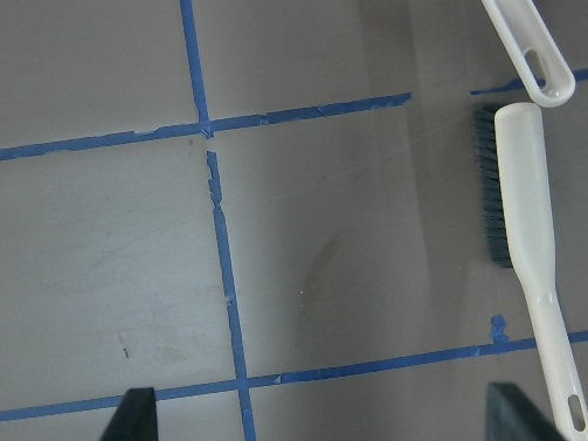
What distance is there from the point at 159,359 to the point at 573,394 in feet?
1.144

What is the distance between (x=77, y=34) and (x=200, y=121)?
129mm

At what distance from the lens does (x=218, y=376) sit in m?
0.504

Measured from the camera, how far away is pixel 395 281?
0.501 meters

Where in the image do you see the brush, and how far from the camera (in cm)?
(530, 250), 44.7 cm

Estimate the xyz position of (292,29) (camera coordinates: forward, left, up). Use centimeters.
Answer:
(47.0, 0.1, 16.7)

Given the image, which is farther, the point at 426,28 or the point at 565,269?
the point at 565,269

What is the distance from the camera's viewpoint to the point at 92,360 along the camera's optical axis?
49.6 cm

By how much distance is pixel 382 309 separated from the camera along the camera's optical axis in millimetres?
504

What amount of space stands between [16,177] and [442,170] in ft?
1.247

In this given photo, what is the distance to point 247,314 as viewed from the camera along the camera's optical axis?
0.498 metres

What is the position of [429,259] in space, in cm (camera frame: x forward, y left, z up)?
(50.0, -12.3, -3.5)

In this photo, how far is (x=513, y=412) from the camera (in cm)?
13.1

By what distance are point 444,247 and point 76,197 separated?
33.5cm

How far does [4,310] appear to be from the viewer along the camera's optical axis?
0.487 metres

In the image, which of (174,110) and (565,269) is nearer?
(174,110)

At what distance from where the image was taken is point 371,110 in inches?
18.97
